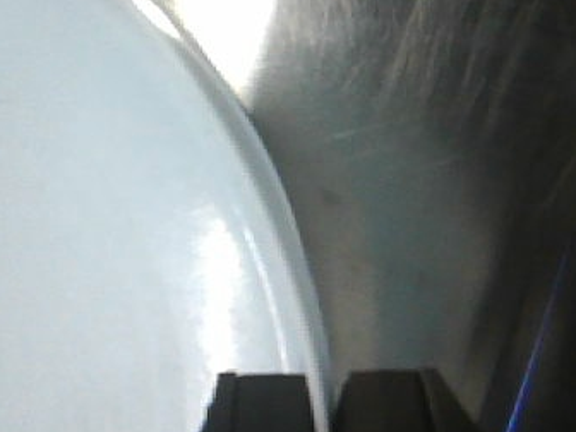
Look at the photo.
1. Need depth of the surface at (x=112, y=162) from the camera. (Unit: centimetres) Just the number.
16.3
2. what's the real distance the surface at (x=163, y=294) to the surface at (x=559, y=124)
(Unit: centimetres) Just the number.
9.0
3. I'm checking: the surface at (x=90, y=167) further than 10 cm from the camera?
Yes
4. Which would the camera see as farther away: the surface at (x=90, y=359) or the surface at (x=311, y=71)?
surface at (x=311, y=71)
